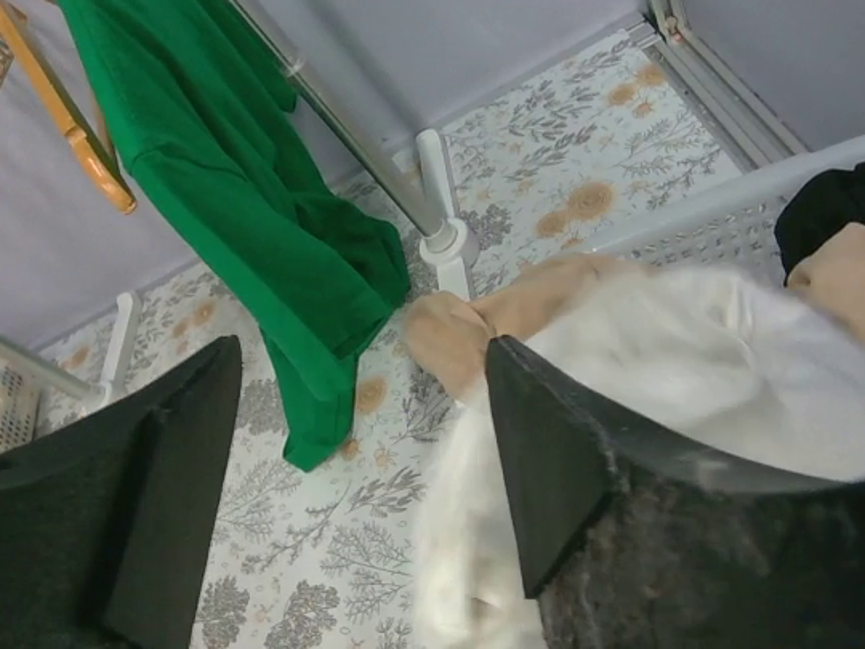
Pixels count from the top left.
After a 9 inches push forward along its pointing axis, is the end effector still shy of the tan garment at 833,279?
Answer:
no
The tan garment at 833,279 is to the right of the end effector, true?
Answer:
yes
